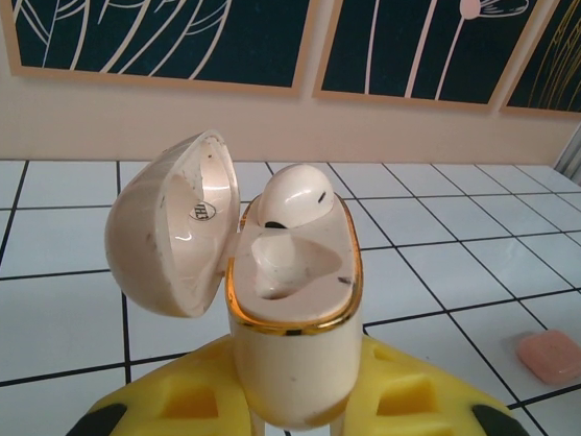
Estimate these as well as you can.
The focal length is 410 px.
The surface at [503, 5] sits 57.6 cm from the camera.
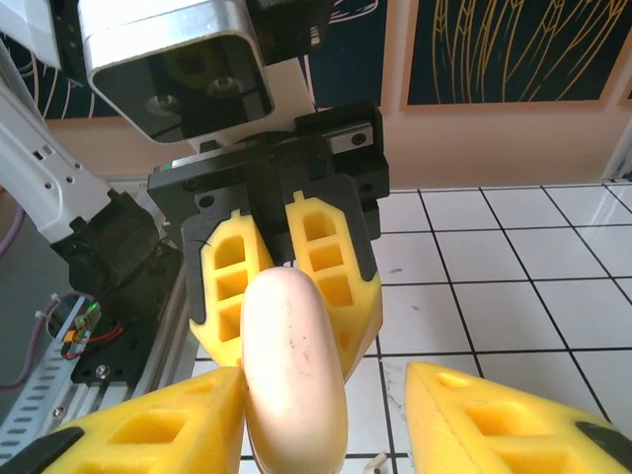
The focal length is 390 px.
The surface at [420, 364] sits 8.6 cm from the camera.
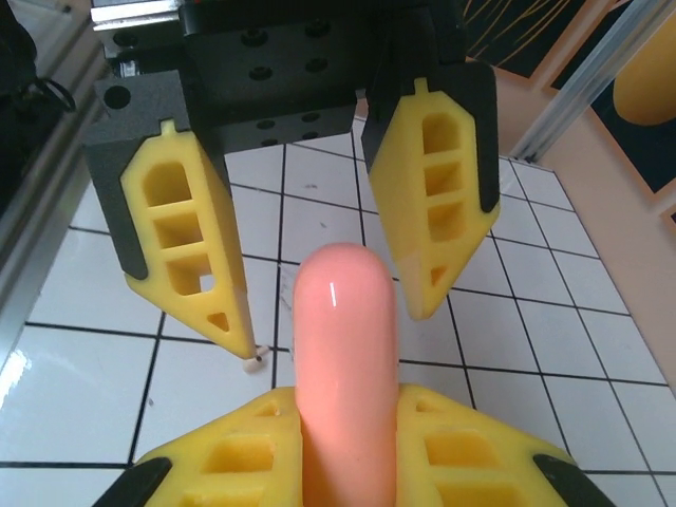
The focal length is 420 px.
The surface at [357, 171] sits 57.4 cm from the camera.
